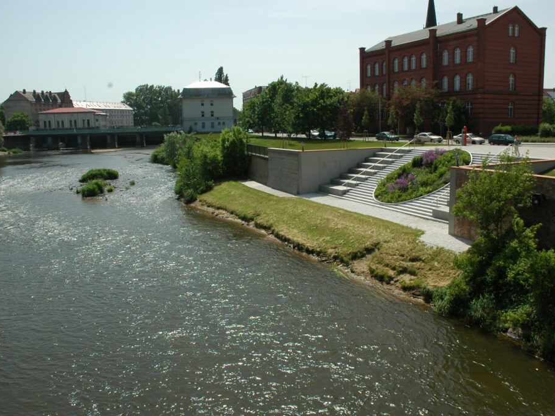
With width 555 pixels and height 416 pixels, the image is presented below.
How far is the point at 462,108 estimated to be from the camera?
55.6 metres

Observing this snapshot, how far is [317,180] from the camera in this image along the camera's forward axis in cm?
3423

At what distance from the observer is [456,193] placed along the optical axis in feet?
54.5

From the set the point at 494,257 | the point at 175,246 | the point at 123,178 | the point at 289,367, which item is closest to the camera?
the point at 289,367

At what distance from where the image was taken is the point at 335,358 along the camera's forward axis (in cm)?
1353

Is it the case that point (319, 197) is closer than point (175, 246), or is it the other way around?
point (175, 246)

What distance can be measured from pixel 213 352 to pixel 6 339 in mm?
6738

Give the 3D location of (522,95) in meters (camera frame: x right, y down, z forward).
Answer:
(29.63, -13.63, 57.83)

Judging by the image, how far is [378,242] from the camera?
69.1 ft

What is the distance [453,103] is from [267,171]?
28220mm

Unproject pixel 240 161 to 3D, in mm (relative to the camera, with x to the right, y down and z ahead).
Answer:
(-3365, -4170, 43768)

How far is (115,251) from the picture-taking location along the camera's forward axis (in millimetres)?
24094

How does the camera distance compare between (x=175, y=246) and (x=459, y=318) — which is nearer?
(x=459, y=318)

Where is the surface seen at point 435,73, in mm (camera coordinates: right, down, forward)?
(20335, -17232, 61682)

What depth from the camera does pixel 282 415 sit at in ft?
36.8

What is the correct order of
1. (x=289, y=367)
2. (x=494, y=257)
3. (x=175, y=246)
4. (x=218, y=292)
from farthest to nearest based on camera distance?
1. (x=175, y=246)
2. (x=218, y=292)
3. (x=494, y=257)
4. (x=289, y=367)

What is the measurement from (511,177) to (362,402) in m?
8.93

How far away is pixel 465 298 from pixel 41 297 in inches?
603

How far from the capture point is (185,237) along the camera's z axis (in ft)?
87.4

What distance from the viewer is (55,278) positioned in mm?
20449

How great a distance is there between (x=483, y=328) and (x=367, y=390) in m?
4.98

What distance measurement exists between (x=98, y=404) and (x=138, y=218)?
2080 cm

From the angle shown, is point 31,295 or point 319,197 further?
point 319,197
